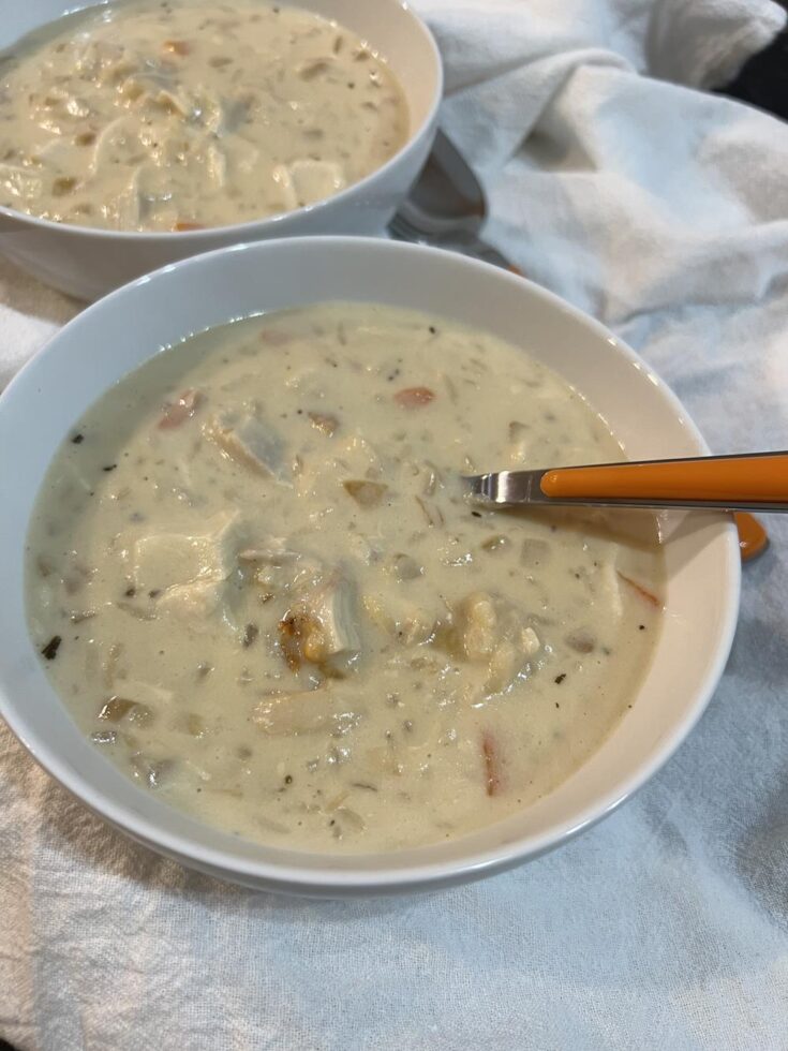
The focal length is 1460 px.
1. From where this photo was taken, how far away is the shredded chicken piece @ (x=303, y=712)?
29.7 centimetres
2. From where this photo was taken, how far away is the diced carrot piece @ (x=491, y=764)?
29.6 centimetres
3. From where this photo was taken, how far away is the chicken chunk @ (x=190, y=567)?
31.5 centimetres
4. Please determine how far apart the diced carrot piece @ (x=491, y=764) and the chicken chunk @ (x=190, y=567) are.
7.7 centimetres
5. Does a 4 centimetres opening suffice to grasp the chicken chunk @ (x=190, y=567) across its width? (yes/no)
yes
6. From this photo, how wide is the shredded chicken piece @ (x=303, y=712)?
0.8 centimetres
